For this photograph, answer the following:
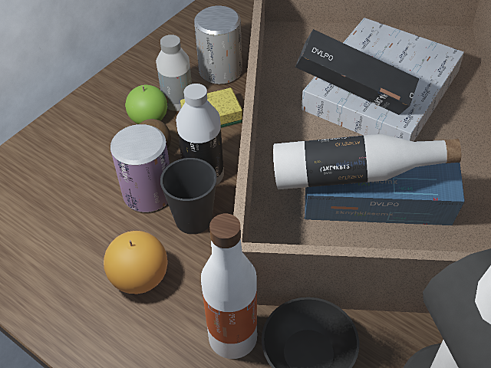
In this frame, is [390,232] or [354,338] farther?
[390,232]

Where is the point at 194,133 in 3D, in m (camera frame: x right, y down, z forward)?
(-0.068, -0.067, 0.884)

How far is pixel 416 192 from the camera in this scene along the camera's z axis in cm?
86.9

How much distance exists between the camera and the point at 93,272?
34.83 inches

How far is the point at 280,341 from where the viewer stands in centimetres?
80.6

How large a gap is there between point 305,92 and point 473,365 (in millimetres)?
563

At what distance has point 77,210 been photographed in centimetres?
95.2

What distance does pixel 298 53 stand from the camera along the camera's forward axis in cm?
116.2

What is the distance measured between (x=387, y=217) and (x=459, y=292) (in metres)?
0.320

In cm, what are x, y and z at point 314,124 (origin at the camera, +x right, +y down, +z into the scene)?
(11.0, -9.4, 104.9)

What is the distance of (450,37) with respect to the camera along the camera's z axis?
118.2cm

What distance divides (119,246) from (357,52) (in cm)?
44.2

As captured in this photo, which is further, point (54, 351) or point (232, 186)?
point (232, 186)

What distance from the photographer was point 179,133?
90.1 cm

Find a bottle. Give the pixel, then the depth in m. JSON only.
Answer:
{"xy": [229, 291], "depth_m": 0.690}

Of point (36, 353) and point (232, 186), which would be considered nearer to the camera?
point (36, 353)

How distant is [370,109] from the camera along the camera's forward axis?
1.009 metres

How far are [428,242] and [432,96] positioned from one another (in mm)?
249
